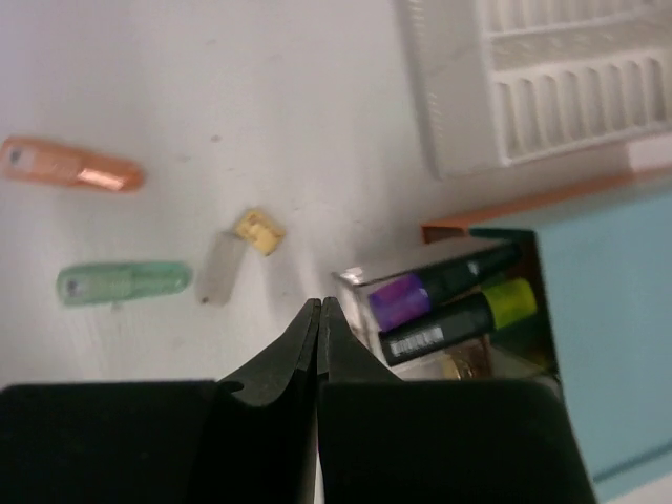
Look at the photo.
<question>Check whether pixel (521,167) lies at a greater depth than pixel (176,259). Reply YES or NO.</question>
<answer>YES</answer>
<question>What's the distance to pixel (532,376) from the camera position? (in cm) A rough figure will do.</question>
<answer>24 cm</answer>
<question>Is pixel (424,317) more in the foreground than pixel (270,47)? Reply YES or NO.</question>
<answer>YES</answer>
<question>What's the camera's distance to pixel (250,384)? (in cm) A rough figure will do.</question>
<answer>8 cm</answer>
<question>how far away is pixel (607,74) from the camera in this shot
(in cm) A rough figure will do.</question>
<answer>38 cm</answer>
